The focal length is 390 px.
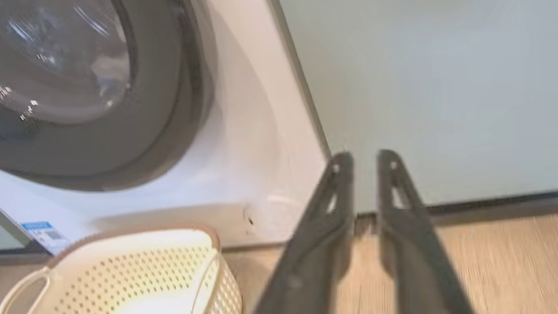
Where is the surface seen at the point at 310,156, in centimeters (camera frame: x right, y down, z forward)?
(4.3, 0.1, 52.3)

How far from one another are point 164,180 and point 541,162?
536mm

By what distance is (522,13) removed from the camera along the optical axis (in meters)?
0.334

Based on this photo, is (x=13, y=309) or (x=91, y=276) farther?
(x=91, y=276)

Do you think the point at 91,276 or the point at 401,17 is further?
the point at 91,276

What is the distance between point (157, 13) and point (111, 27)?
95mm

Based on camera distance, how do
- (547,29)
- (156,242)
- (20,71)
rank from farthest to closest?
(156,242) → (20,71) → (547,29)

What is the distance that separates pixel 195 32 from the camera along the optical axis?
398 millimetres

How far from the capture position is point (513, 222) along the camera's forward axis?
0.565 m

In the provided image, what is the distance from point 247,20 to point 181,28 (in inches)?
2.56

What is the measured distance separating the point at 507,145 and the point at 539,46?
0.143 metres

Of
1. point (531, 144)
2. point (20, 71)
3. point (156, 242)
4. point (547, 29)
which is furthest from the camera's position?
point (156, 242)

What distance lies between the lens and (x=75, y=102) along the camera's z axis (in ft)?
1.821

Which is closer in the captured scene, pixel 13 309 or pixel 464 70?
pixel 464 70

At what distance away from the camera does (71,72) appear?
1.750 feet

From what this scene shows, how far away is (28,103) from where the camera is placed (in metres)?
0.580

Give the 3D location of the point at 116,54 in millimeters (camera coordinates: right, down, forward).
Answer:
(-186, -120, 480)

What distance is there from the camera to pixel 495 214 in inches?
22.00

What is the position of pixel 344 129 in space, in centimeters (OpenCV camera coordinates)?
(8.1, -3.3, 47.9)

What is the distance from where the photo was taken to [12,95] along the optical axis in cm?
57.8

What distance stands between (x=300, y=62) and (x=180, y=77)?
0.129m

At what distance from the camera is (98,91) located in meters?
0.528

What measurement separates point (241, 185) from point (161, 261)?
7.66 inches
